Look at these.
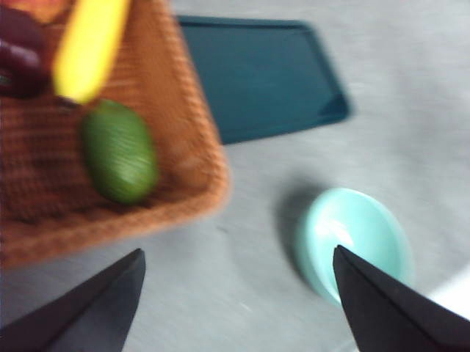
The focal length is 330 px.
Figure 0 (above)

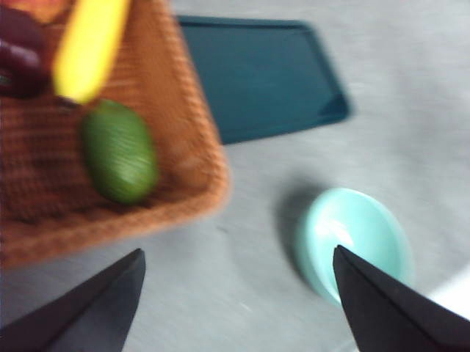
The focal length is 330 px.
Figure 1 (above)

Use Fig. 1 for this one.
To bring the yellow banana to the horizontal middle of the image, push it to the right.
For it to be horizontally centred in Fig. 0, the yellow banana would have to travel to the right.
